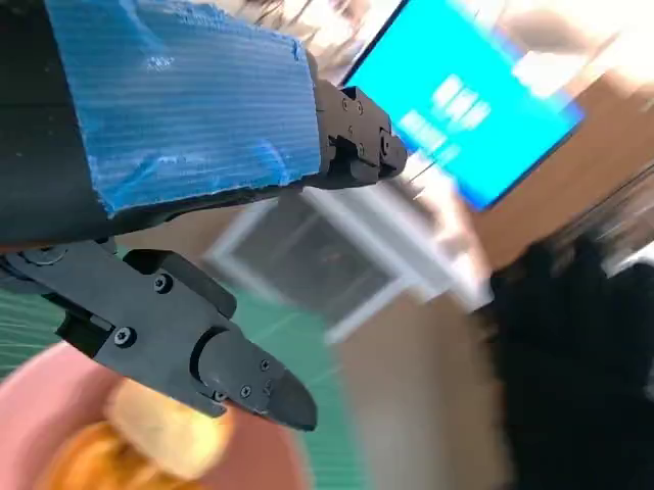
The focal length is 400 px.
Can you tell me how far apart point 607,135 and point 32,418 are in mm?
3135

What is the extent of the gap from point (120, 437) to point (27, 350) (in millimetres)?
116

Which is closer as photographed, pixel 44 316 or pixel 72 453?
pixel 72 453

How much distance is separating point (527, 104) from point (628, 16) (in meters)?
2.503

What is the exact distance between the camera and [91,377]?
25.0cm

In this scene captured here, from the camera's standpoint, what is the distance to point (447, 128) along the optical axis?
1.097 m

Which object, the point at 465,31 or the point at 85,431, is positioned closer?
the point at 85,431

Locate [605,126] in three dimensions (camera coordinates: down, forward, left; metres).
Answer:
(-0.779, 2.539, -1.791)

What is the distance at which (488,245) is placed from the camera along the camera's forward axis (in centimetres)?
286.4

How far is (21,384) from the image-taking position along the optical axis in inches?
7.68

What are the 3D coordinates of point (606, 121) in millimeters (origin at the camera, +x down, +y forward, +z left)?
(-805, 2539, -1798)

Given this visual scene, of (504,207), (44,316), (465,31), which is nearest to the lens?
(44,316)

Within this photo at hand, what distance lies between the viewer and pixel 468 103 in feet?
3.484

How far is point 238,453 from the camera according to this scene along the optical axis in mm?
303

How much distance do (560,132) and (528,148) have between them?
82 mm

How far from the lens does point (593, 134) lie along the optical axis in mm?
2567

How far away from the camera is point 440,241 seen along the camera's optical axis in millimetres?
1218

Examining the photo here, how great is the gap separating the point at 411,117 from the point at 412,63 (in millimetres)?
139

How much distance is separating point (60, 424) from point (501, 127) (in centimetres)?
111.6

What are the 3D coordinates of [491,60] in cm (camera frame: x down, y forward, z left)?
(-47.9, 101.7, -42.3)

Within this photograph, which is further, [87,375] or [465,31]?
[465,31]

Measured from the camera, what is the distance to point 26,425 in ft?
0.692

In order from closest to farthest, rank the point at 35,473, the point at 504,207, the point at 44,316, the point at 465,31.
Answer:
the point at 35,473, the point at 44,316, the point at 465,31, the point at 504,207
